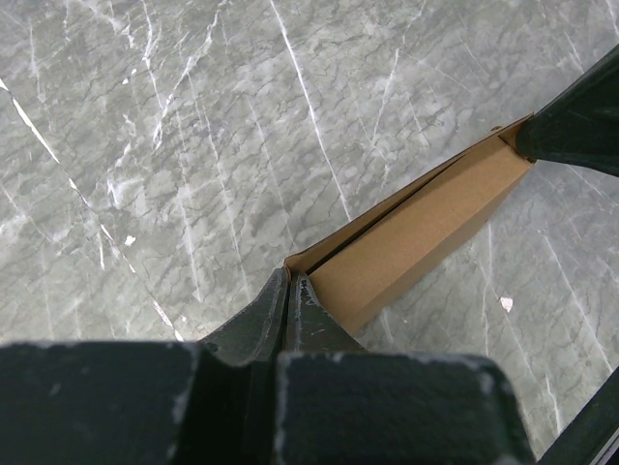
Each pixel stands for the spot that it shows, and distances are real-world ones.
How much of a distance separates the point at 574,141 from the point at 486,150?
3.5cm

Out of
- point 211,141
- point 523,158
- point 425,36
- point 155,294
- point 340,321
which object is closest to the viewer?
point 340,321

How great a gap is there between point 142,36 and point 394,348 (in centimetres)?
28.9

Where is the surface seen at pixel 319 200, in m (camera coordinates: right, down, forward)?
(0.008, -0.023, 0.255)

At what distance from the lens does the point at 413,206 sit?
0.535ft

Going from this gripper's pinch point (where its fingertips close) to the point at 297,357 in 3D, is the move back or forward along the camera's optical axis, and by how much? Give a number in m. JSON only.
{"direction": "back", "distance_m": 0.116}

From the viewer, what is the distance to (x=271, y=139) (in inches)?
10.52

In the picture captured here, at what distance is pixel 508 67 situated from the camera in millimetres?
303

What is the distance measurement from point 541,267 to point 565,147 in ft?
0.406

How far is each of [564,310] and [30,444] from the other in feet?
0.946

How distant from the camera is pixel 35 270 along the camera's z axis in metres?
0.228

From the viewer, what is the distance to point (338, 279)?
5.87 inches

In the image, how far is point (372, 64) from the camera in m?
0.294

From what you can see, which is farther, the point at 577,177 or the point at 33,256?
the point at 577,177

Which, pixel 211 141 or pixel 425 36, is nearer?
pixel 211 141

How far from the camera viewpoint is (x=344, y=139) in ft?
0.889

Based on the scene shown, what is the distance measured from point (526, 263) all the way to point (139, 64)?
31.0 centimetres

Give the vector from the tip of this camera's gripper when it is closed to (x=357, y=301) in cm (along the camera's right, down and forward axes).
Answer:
(2.5, 0.8, -0.1)

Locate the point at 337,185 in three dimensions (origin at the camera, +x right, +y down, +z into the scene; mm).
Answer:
(20, -34, 260)

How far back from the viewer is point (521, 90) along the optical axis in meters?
0.297

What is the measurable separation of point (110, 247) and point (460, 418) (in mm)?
247

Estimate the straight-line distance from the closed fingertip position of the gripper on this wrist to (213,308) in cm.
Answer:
9.9

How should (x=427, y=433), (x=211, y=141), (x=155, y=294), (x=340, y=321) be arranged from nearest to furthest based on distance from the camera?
(x=427, y=433)
(x=340, y=321)
(x=155, y=294)
(x=211, y=141)

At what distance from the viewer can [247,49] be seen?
0.949 feet

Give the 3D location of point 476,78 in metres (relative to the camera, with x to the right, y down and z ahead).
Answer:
(0.133, -0.123, 0.297)

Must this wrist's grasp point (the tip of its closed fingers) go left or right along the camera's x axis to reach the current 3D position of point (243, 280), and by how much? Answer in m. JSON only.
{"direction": "left", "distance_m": 0.034}

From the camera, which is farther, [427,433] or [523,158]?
[523,158]
